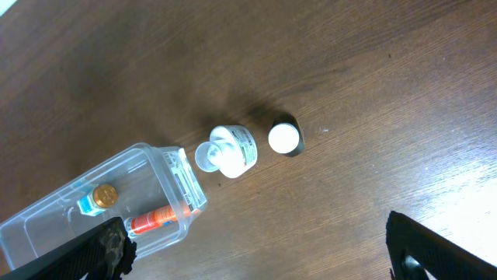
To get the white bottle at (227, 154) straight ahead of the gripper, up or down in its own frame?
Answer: down
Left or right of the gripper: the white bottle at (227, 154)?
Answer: left
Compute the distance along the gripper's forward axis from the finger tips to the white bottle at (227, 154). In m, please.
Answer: 0.168 m
